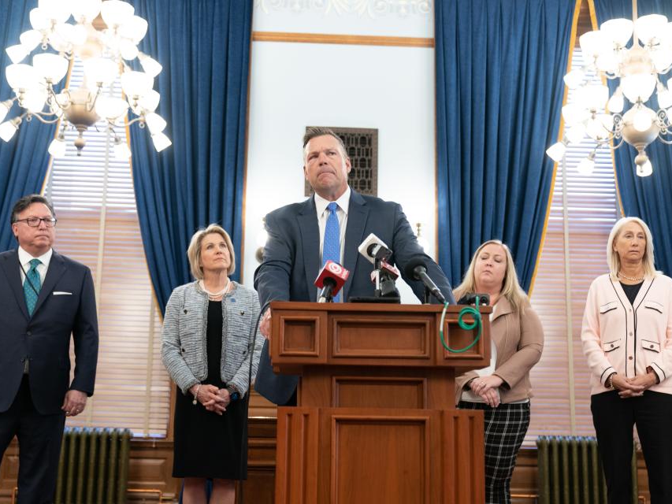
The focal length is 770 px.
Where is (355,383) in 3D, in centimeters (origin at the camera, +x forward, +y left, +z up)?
(209, -5, -36)

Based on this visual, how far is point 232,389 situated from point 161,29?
3.22 meters

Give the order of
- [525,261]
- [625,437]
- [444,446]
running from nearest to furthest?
[444,446]
[625,437]
[525,261]

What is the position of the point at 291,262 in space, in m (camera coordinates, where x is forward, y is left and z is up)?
(2.64, 0.15, -0.04)

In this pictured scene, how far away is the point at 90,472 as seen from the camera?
16.7 ft

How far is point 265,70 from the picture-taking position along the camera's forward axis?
5.86 metres

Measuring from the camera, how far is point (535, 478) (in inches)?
210

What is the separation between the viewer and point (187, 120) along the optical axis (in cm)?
565

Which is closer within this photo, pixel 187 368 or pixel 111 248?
pixel 187 368

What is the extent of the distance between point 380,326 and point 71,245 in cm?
422

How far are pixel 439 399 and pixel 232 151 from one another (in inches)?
152

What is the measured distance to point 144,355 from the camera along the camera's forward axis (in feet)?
18.2

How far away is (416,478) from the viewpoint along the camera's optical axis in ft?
6.49

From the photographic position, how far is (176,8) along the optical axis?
587 cm

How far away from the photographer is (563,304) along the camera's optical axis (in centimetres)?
572

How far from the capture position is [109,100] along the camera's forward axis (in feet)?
14.4

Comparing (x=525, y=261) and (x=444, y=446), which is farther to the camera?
(x=525, y=261)

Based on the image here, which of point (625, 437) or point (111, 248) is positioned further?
point (111, 248)

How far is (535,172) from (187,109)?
8.57ft

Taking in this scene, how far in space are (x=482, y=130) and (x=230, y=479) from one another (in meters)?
3.24

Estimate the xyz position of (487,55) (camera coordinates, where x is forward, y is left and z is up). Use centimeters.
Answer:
(591, -117, 152)

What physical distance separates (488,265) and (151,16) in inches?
139

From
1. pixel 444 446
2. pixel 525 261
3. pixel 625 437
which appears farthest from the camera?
pixel 525 261
